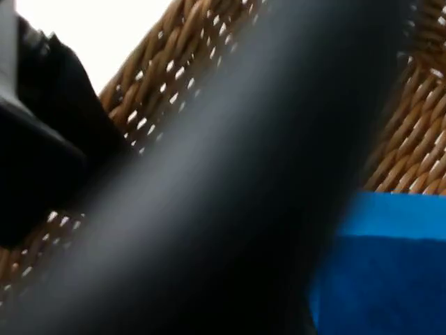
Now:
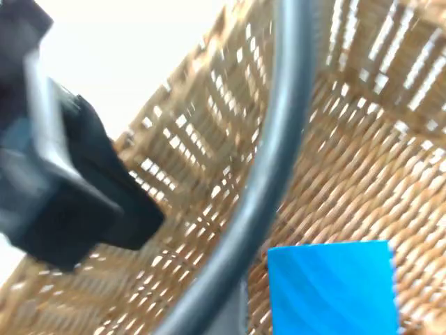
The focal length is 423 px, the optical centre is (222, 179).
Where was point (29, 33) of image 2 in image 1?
out of view
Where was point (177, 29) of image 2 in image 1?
out of view
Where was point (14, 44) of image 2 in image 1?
out of view
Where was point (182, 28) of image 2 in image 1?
out of view
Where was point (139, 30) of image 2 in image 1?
out of view
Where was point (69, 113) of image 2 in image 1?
[28, 49]
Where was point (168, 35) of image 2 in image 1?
out of view
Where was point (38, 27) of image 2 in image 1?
out of view
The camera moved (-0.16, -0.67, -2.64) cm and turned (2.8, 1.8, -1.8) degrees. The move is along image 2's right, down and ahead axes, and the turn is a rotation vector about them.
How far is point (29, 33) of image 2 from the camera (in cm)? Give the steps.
Match in image 1: out of view, so can't triangulate
Depth by eye ≈ 12.2 cm
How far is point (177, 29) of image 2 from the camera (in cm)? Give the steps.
Match in image 1: out of view, so can't triangulate
Depth by eye ≈ 38.8 cm
